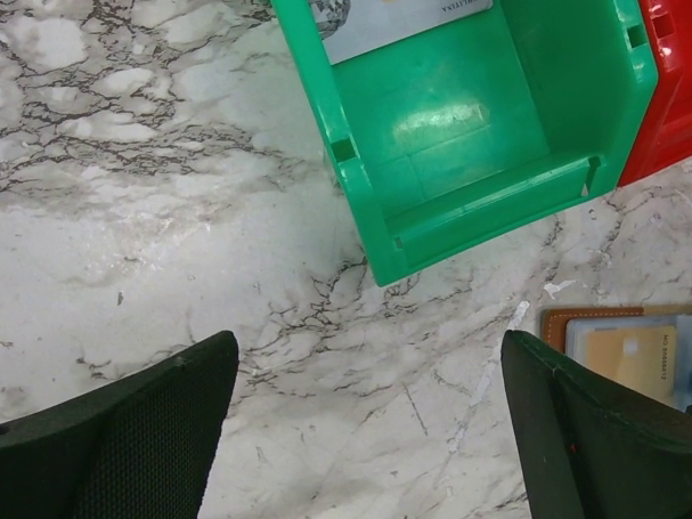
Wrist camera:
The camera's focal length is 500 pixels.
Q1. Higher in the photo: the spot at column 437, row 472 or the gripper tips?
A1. the gripper tips

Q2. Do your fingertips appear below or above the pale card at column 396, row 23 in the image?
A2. below

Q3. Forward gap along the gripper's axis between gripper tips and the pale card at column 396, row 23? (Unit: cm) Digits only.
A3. 15.9

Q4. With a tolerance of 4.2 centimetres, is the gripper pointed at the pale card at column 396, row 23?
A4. yes

